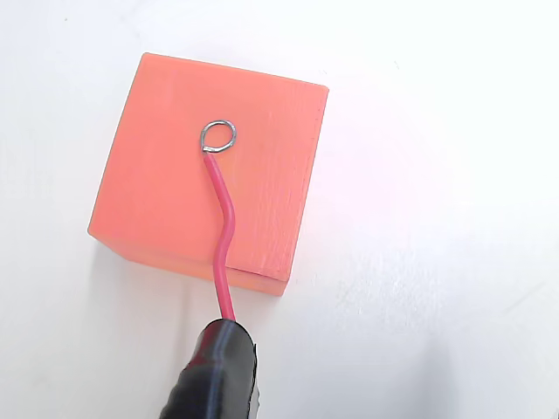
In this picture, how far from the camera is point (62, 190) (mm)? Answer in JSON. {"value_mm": 174}
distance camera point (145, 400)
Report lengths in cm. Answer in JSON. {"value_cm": 16.1}
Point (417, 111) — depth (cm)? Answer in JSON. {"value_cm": 18.9}
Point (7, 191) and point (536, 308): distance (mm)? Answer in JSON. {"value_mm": 174}
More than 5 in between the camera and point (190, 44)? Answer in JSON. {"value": true}
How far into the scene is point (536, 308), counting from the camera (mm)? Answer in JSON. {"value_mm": 177}
